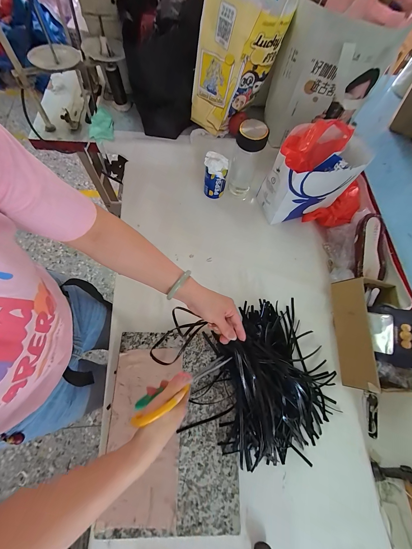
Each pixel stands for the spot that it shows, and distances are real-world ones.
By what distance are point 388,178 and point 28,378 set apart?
1.058 metres

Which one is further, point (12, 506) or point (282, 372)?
point (282, 372)

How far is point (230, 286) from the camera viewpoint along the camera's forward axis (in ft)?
1.946

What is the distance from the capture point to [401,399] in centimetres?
54.1

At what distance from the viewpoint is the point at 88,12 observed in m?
0.599

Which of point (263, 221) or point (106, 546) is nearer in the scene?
point (106, 546)

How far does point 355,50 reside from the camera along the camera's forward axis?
49.4 cm

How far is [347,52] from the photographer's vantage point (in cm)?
50.3

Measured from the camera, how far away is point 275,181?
578 millimetres

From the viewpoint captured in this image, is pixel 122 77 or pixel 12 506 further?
pixel 122 77

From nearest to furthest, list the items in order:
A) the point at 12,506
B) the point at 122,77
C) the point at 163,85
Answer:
the point at 12,506 → the point at 163,85 → the point at 122,77

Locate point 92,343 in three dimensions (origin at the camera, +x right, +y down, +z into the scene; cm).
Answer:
(-31.7, 19.5, 61.5)

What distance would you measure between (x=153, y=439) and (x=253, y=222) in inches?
24.31

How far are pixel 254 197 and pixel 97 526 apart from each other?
895mm

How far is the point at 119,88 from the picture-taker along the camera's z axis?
70.7 cm

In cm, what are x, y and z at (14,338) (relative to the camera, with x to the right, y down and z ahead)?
(-19.3, 6.5, 22.1)

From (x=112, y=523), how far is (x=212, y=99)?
3.381 feet

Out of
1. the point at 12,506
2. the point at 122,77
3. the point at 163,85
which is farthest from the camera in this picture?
the point at 122,77

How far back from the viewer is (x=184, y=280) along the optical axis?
1.341ft

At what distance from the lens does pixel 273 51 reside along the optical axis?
0.556 m

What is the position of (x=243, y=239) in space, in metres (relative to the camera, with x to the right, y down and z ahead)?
(0.122, -0.113, 0.720)

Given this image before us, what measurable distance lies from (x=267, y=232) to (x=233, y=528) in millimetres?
701

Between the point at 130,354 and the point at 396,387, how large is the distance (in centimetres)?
63.7
